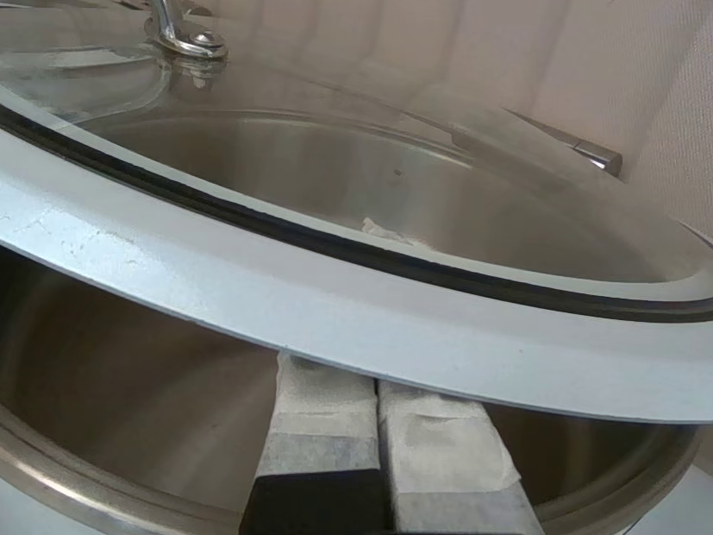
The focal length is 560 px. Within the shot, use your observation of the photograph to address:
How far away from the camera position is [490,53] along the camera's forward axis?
40.7cm

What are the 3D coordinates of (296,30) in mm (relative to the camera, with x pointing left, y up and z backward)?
(58, 223, -525)

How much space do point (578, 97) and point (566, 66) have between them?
0.071 ft

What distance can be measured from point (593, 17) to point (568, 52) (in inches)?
0.94

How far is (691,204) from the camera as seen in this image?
1.121 ft

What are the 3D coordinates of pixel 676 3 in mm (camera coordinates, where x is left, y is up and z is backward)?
(-174, 144, -316)

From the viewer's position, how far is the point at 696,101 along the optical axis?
0.327m

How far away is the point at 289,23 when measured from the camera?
0.526 meters

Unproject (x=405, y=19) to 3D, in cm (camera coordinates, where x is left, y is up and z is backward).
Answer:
(-3.8, 19.4, -44.3)

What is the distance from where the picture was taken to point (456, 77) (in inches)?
17.09

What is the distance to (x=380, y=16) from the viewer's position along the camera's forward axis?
45.7 centimetres

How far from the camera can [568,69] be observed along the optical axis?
37.2 centimetres

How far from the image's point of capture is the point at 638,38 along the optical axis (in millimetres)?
337

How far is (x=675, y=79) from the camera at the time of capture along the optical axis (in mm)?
331
